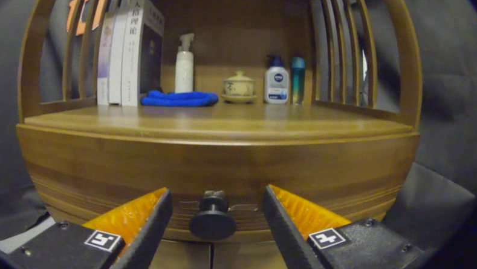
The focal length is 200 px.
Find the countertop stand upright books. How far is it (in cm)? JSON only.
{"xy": [130, 53], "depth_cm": 34.3}
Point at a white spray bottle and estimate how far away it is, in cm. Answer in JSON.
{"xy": [184, 65], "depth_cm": 45.8}
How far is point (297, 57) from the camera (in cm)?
46.8
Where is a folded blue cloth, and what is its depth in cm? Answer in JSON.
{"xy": [179, 99], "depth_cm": 37.3}
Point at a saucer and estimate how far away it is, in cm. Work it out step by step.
Position in the image: (240, 100)
Endpoints: (222, 98), (254, 99)
Span in the image = √((254 - 222)² + (99 - 98)²) = 32 px
Real span ≈ 7.4 cm
Distance from the camera = focal length · real span / span in the image = 200 · 7.4 / 32 = 46.2 cm
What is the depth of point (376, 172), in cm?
16.3
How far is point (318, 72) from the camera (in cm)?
46.4
